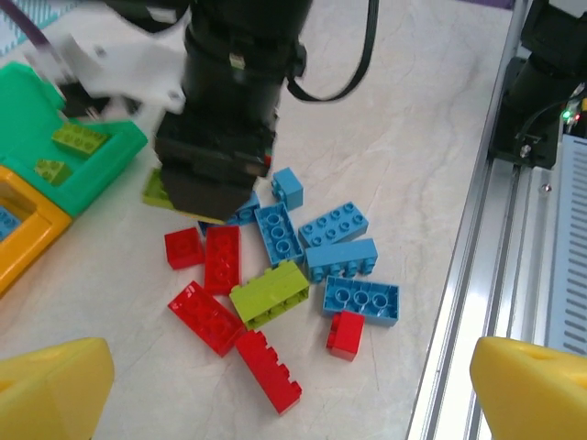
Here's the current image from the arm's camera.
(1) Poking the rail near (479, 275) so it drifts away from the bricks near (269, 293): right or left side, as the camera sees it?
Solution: left
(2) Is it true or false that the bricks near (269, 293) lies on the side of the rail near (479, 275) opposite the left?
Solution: false
